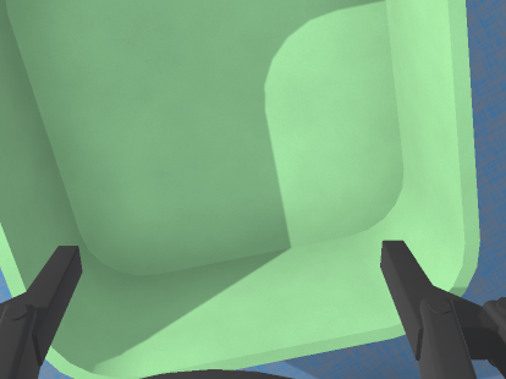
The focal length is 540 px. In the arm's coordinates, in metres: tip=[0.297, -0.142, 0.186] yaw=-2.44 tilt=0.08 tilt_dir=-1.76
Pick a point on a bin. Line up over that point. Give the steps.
Bin: pixel (213, 97)
Going straight down, the gripper lands at: (220, 104)
Offset right in the picture ~ -0.003 m
Offset up in the picture ~ 0.004 m
Picture right, in the arm's axes = (cos(yaw), sin(yaw)) = (cos(-2.44), sin(-2.44)) = (-0.764, -0.645)
Picture up, in the arm's axes = (-sin(yaw), cos(yaw)) = (0.645, -0.764)
Move = offset right * picture right + offset up * picture up = -0.003 * (-0.764, -0.645) + 0.004 * (0.645, -0.764) = (0.005, -0.001) m
Goal = tip + move = (0.297, -0.142) + (0.005, -0.001) = (0.302, -0.143) m
Distance to move = sqrt(0.005**2 + (-0.001)**2) = 0.005 m
Lined up already (within 0.02 m)? 0.005 < 0.02, so yes
